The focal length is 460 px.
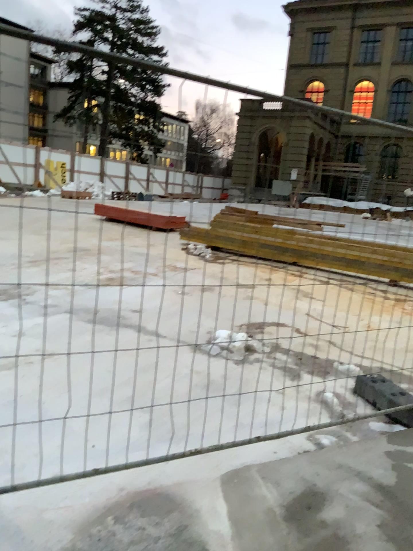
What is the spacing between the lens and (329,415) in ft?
10.6

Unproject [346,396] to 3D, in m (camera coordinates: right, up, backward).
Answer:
(1.09, -0.98, -3.56)

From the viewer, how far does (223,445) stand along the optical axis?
2664mm

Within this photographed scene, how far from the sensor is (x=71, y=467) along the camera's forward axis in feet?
7.83

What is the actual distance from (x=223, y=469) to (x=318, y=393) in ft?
4.31

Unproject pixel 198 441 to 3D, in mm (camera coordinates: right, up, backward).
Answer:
(-44, -974, -2592)

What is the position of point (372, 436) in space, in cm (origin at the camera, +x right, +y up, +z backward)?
(108, -108, -296)

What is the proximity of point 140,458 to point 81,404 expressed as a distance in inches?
26.4

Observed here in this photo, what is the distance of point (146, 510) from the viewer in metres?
2.14

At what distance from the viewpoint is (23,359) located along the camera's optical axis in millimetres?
3566

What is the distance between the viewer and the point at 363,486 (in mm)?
2422

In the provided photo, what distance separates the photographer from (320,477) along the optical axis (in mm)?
2471

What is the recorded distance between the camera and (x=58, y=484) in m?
2.20

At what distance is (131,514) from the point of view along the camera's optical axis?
2.11 m
